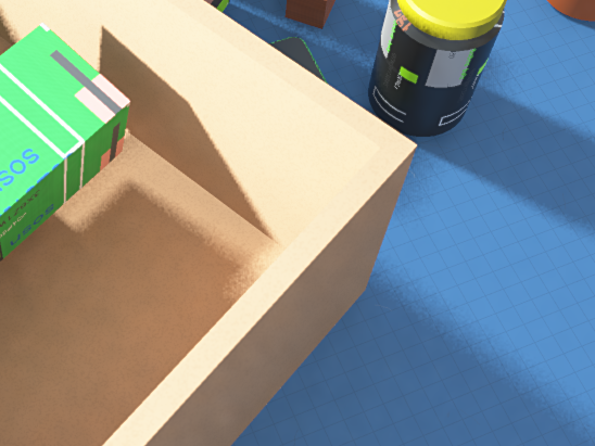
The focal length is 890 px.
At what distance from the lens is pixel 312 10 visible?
0.68m

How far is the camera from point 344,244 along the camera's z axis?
445mm

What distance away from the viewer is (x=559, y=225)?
627 millimetres

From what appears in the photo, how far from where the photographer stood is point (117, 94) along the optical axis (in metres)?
0.51

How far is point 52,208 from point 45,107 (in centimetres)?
7.0

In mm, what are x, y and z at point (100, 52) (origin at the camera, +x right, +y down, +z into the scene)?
(-126, -109, 572)

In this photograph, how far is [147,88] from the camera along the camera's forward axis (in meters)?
0.56

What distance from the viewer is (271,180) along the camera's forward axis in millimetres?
540

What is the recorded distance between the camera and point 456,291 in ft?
1.96

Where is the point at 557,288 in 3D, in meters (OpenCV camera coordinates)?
(0.173, 0.044, 0.603)

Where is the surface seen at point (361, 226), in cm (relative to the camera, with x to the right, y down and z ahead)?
(3.2, 0.2, 45.1)

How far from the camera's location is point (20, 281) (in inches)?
22.44

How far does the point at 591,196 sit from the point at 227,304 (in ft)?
0.89

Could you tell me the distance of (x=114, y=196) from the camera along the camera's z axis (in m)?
0.61
